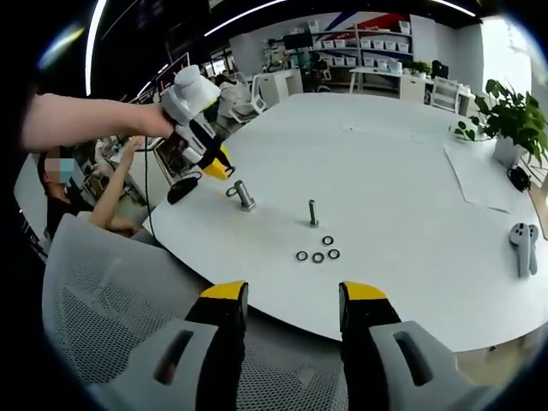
the depth at the thinner threaded stud near (312, 212)?
A: 1246 mm B: 611 mm C: 299 mm D: 147 mm
Answer:
C
how far is the spot at (175, 140) from the thinner threaded stud near (312, 212) in real life
A: 259 mm B: 132 mm C: 67 mm D: 510 mm
Answer:
A
Can you tell me which is farther away, the spot at (343, 69) or the spot at (175, 140)?
A: the spot at (175, 140) B: the spot at (343, 69)
Answer:
B
Say the depth of the spot at (438, 194).
A: 294 mm B: 644 mm C: 134 mm
Answer:
A
I'm wondering how far the spot at (343, 69) is from the spot at (335, 232).
A: 5736 mm B: 17697 mm C: 10075 mm
Answer:
A
How much distance separates the camera from the spot at (339, 234)?
A: 296 mm B: 562 mm
Answer:
A
Looking at this photo, is the spot at (336, 118) farther from the camera than the spot at (337, 241)?
A: Yes B: No
Answer:
A
The spot at (335, 232) is how far from the camera?
A: 634 mm B: 301 mm
Answer:
B
